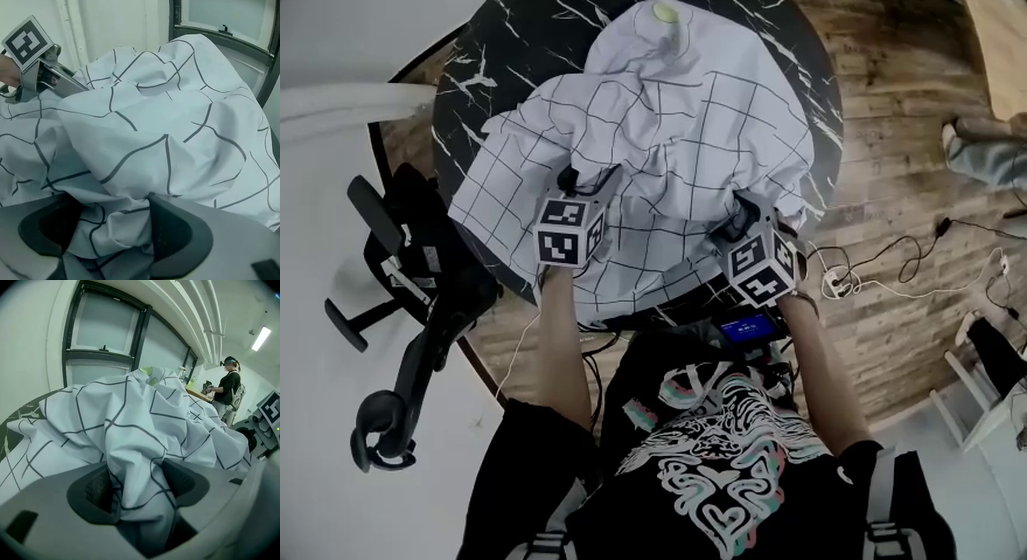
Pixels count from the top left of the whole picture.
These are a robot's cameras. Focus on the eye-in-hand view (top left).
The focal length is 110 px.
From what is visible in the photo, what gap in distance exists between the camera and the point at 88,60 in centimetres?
83.1

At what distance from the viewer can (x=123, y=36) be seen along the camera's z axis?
690mm

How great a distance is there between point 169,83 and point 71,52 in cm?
120.1

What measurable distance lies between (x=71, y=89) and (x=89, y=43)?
112.7 centimetres

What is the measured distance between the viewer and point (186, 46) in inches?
5.51

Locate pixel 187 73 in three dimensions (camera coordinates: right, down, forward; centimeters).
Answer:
(8.0, -10.3, 16.0)

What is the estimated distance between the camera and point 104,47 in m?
0.798

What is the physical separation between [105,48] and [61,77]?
3.318 feet

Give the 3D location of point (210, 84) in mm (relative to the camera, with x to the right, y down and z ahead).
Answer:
(124, -91, 168)

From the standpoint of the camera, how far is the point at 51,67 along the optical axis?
0.395 ft

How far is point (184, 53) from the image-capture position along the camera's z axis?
14.5cm

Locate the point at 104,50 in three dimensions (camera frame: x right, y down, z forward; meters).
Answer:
(-0.284, -0.841, 0.814)

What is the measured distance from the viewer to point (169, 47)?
0.499 ft

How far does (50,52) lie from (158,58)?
180mm

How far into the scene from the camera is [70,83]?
14.4 centimetres

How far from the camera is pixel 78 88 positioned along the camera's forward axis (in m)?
0.154
